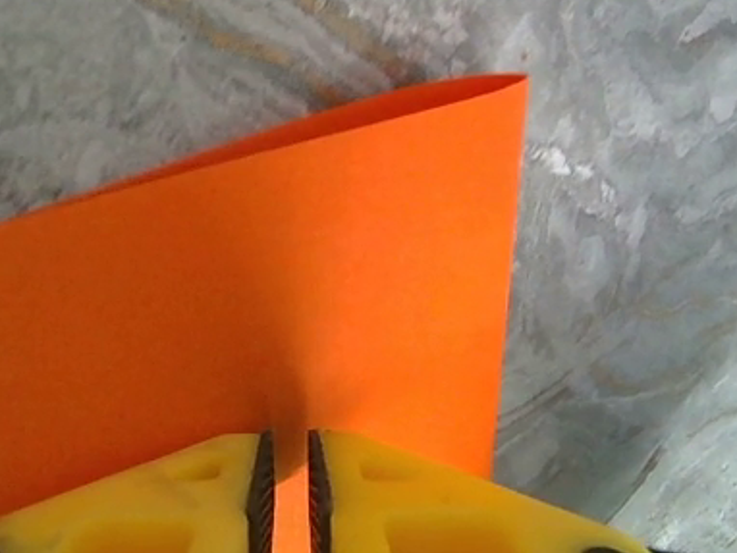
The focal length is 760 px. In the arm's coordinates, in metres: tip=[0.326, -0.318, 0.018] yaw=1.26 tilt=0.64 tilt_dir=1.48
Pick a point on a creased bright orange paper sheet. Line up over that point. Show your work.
Creased bright orange paper sheet: pixel (305, 274)
Where the gripper would land: (277, 460)
Gap right in the image ~ 0.002 m
Gap up in the image ~ 0.025 m
Image right, in the arm's axes = (cos(yaw), sin(yaw)) = (cos(1.26), sin(1.26)) = (0.306, 0.952)
Image up, in the arm's axes = (-sin(yaw), cos(yaw)) = (-0.952, 0.306)
Move = gap right * image right + gap up * image up = 0.002 * (0.306, 0.952) + 0.025 * (-0.952, 0.306) = (-0.023, 0.010) m
Goal = tip + move = (0.326, -0.318) + (-0.023, 0.010) = (0.303, -0.308) m
Distance to move = sqrt((-0.023)**2 + 0.010**2) = 0.025 m
Lined up before moving (within 0.02 m)? 0.025 >= 0.02, so no
